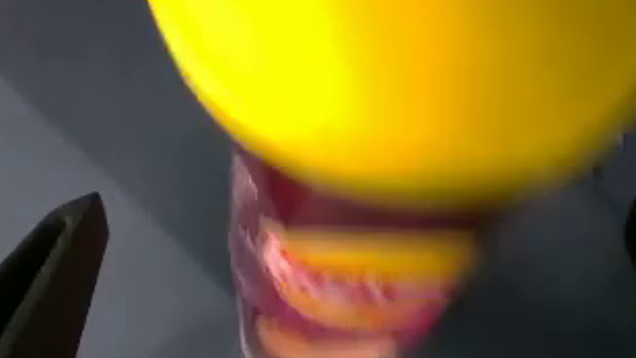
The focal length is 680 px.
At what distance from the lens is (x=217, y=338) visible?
271 mm

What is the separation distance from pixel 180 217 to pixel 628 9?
0.789ft

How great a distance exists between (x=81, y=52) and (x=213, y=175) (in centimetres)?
9.7

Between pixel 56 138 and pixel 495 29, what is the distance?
27.3cm

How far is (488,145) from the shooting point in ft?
0.253

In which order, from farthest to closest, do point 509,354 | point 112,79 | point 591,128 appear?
point 112,79 → point 509,354 → point 591,128

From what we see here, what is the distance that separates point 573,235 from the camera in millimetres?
306

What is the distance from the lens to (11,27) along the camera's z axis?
342 mm

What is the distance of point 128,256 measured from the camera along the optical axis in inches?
11.25

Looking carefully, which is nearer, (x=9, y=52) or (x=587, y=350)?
(x=587, y=350)

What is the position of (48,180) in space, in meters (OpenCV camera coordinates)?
(-0.121, 0.001, 0.301)

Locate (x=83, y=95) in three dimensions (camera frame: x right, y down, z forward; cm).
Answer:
(-11.2, -3.9, 32.5)

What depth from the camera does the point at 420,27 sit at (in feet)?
0.256

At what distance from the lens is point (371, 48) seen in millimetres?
78

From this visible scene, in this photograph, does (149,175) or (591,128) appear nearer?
(591,128)

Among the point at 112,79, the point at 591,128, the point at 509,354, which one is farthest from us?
the point at 112,79

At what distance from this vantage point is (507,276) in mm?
293

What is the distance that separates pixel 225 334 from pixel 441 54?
21.6 cm

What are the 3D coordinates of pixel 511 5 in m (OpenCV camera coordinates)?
(0.022, -0.020, 0.079)

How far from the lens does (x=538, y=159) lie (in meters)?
0.077

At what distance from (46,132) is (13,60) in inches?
1.84

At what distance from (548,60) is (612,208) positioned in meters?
0.264
